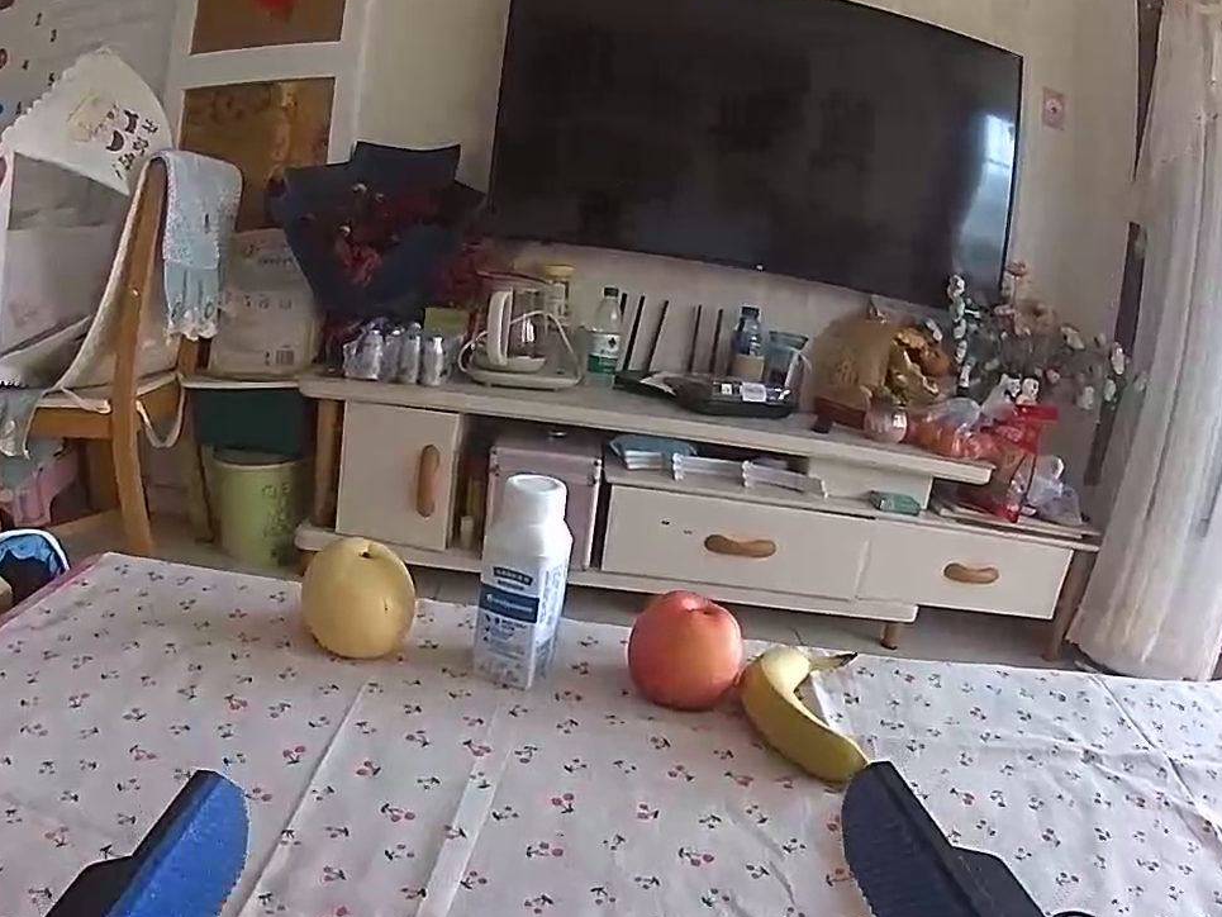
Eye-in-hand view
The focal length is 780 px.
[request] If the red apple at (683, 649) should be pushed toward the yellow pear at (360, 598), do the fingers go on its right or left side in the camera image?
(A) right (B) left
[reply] A
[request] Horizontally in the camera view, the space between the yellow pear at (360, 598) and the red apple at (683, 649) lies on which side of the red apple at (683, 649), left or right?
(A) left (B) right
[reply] A
